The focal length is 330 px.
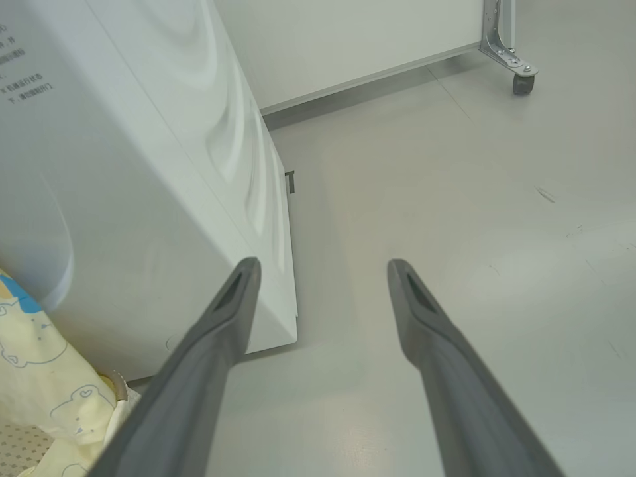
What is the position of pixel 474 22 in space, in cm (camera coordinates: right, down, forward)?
(35.5, -49.2, 73.7)

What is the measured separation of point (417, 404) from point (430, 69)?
0.841 meters

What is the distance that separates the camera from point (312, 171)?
0.725 metres

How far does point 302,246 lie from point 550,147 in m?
0.482

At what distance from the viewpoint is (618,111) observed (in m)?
0.604

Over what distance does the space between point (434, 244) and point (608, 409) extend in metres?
0.279

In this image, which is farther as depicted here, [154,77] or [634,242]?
[634,242]

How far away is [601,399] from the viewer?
342mm

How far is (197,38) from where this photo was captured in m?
0.355

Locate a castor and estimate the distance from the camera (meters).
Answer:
[523,82], 0.691 meters

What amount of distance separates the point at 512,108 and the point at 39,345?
0.858 m

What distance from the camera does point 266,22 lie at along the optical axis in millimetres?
656

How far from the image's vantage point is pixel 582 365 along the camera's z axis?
1.203 ft

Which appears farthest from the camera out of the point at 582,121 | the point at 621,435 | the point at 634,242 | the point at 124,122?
the point at 582,121

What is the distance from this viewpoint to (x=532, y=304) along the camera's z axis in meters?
0.425

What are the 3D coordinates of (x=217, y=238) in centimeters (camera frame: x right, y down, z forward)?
(-8.7, 0.0, 28.1)

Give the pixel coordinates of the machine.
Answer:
(118, 165)

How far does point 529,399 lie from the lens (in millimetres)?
361

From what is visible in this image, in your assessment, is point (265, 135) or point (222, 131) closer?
point (222, 131)
